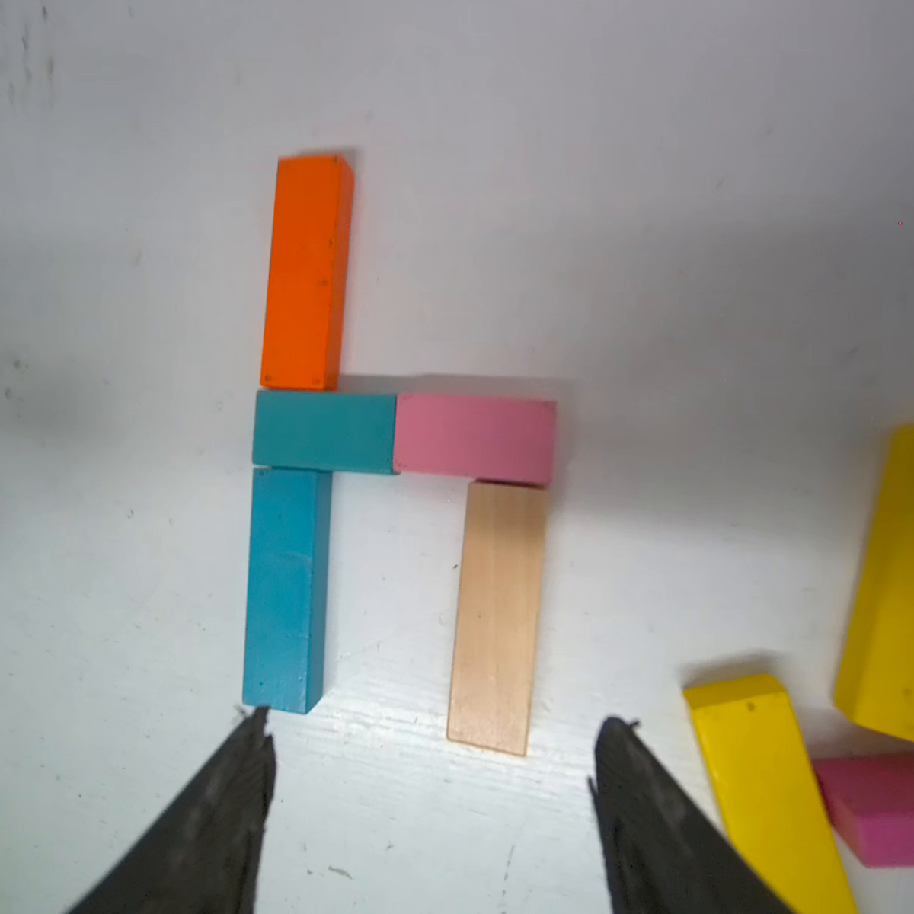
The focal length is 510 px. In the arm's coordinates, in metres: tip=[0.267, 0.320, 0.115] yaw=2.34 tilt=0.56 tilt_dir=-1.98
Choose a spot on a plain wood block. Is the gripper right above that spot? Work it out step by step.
Plain wood block: pixel (497, 623)
Going straight down, the gripper lands at: (493, 619)
Offset right in the image ≈ 0.002 m
Offset up in the image ≈ -0.001 m
Image right, in the arm's axes = (cos(yaw), sin(yaw)) = (cos(2.34), sin(2.34)) = (-0.696, 0.718)
Image up, in the arm's axes = (-sin(yaw), cos(yaw)) = (-0.718, -0.696)
Move = offset right × image right + offset up × image up = 0.002 × (-0.696, 0.718) + (-0.001) × (-0.718, -0.696) = (-0.001, 0.002) m
Target = tip + move = (0.267, 0.320) + (-0.001, 0.002) = (0.266, 0.322) m
Length of the move = √((-0.001)² + 0.002²) = 0.002 m
Lined up (within 0.02 m)? 0.002 < 0.02, so yes
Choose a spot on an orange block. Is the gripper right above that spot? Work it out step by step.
Orange block: pixel (305, 283)
Going straight down, the gripper lands at: (493, 619)
Offset right in the image ≈ -0.075 m
Offset up in the image ≈ 0.120 m
Image right, in the arm's axes = (cos(yaw), sin(yaw)) = (cos(2.34), sin(2.34)) = (-0.696, 0.718)
Image up, in the arm's axes = (-sin(yaw), cos(yaw)) = (-0.718, -0.696)
Move = offset right × image right + offset up × image up = -0.075 × (-0.696, 0.718) + 0.120 × (-0.718, -0.696) = (-0.034, -0.137) m
Target = tip + move = (0.267, 0.320) + (-0.034, -0.137) = (0.233, 0.183) m
Length of the move = √((-0.034)² + (-0.137)²) = 0.141 m
Lined up (within 0.02 m)? 0.141 ≥ 0.02, so no
